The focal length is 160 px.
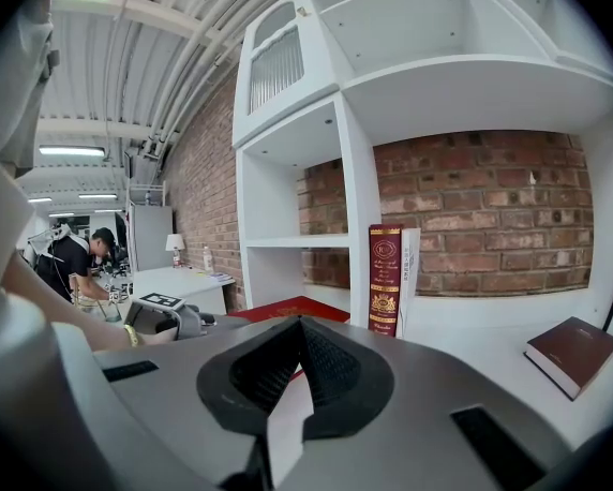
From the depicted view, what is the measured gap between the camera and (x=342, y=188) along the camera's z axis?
53.2 centimetres

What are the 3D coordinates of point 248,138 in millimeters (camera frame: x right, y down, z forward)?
(-139, -254, 326)

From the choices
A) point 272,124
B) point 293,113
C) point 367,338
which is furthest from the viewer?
point 272,124

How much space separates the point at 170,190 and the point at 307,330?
9.696 ft

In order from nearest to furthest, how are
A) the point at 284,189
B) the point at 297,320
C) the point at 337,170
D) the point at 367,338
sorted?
1. the point at 367,338
2. the point at 297,320
3. the point at 284,189
4. the point at 337,170

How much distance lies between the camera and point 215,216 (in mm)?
1078

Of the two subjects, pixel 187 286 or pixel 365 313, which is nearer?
pixel 365 313

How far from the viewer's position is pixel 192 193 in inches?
53.46

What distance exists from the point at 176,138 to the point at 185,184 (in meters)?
1.308

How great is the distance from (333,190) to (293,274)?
32.6cm

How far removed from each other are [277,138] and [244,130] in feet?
0.291

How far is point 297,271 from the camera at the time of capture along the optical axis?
540 millimetres

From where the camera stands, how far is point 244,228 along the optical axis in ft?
1.216

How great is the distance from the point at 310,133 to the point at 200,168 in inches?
55.24

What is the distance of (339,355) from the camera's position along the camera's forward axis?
7.2cm

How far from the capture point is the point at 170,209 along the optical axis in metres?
1.718

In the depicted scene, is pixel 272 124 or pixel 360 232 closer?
pixel 360 232

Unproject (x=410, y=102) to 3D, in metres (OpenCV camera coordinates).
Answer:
(0.201, -0.265, 0.209)

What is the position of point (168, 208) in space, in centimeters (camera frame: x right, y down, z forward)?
(-181.0, -46.6, 169.1)

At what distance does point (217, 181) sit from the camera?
103.5cm

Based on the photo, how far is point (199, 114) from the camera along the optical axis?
4.134ft

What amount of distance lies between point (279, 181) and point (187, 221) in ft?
5.253

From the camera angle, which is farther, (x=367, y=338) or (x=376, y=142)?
(x=376, y=142)
